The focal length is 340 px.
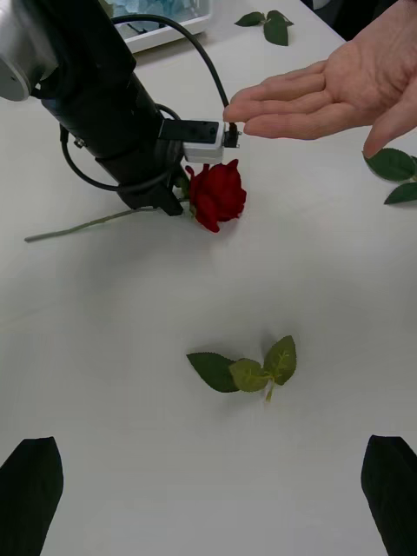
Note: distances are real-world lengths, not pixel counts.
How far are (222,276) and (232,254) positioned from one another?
32 mm

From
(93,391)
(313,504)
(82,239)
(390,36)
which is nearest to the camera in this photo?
(390,36)

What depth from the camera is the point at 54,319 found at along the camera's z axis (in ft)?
1.370

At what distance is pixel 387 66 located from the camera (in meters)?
0.238

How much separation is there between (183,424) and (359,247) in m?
0.288

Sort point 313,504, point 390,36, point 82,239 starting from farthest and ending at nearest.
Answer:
point 82,239 > point 313,504 > point 390,36

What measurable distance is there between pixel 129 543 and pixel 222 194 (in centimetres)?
36.7

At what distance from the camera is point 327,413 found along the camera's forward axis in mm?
333

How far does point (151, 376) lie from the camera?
37.1cm

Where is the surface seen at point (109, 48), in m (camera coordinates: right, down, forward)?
(-0.077, -0.187, 0.273)

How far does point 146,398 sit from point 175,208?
0.721 feet

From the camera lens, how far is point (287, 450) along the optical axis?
32.2 cm

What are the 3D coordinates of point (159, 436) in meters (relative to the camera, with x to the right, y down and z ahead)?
(-0.045, 0.158, 0.342)

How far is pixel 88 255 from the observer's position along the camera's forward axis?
0.455 metres

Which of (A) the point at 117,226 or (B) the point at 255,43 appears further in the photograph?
(B) the point at 255,43

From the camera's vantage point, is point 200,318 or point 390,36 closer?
point 390,36

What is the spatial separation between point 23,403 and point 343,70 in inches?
17.36

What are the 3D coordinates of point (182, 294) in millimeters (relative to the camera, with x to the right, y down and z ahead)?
(-26, 18, 412)

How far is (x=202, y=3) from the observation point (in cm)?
64.6

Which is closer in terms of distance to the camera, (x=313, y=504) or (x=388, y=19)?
(x=388, y=19)

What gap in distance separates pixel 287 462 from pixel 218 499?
72 mm

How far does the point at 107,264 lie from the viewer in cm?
44.5

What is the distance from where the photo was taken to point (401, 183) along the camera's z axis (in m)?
0.447
